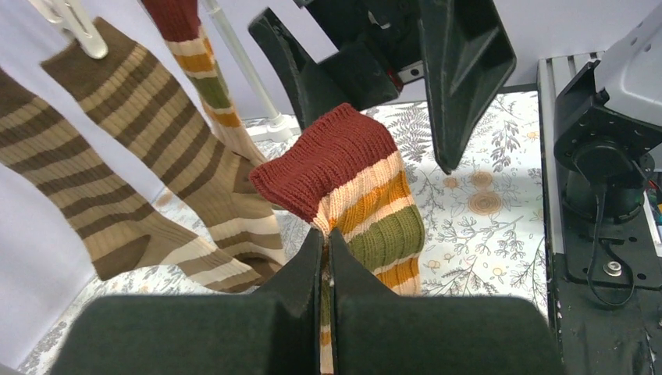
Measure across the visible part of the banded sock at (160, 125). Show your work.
True size ≈ 24.0 cm
Edge pixels: (94, 59), (282, 247)
Size in the image = √((282 - 94)² + (247 - 59)²) = 266 px
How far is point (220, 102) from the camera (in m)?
0.316
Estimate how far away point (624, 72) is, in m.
0.247
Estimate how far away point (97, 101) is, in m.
0.234
